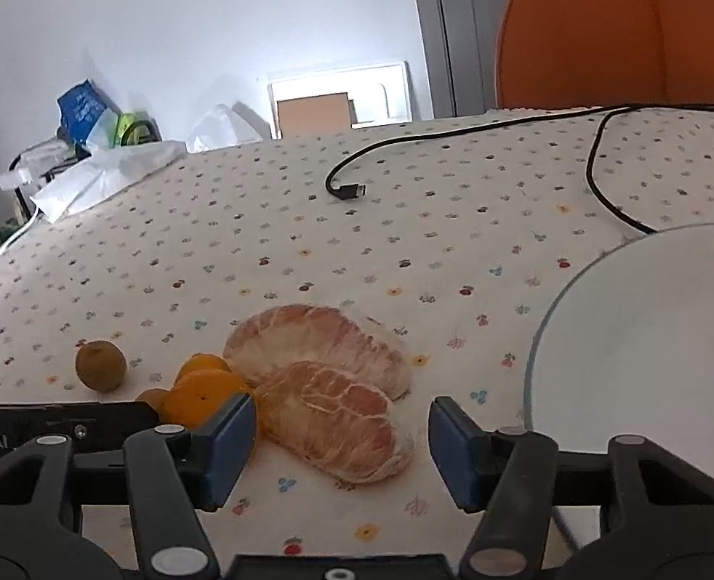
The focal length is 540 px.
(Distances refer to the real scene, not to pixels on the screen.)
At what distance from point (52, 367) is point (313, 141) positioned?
12.77 inches

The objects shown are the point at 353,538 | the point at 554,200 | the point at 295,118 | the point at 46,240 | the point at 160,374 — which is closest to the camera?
the point at 353,538

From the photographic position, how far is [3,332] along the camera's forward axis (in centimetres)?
32.2

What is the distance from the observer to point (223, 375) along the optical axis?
0.202m

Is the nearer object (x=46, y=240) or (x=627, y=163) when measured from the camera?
(x=627, y=163)

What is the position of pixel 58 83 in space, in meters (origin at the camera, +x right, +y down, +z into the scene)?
(-1.168, -0.804, 1.786)

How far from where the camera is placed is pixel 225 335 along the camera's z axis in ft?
0.907

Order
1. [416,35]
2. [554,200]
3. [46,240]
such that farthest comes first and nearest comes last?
[416,35] > [46,240] > [554,200]

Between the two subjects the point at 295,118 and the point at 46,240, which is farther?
the point at 295,118

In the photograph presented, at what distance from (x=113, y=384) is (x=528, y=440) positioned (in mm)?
221

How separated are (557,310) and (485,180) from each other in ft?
0.667

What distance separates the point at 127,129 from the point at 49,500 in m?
1.887

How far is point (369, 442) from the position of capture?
0.612 feet

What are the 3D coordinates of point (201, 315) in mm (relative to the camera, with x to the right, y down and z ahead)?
(-87, 15, 296)

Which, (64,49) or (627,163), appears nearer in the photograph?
(627,163)

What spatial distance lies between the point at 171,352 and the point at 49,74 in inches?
80.89

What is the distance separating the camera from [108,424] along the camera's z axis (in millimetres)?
163

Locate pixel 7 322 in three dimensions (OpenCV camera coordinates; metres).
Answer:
(-0.250, 0.025, 0.331)

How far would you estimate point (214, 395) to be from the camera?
0.641 feet

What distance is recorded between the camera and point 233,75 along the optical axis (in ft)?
5.569

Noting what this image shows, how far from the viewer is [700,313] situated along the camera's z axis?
198 millimetres

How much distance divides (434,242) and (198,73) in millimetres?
1674

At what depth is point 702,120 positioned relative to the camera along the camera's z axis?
398 mm
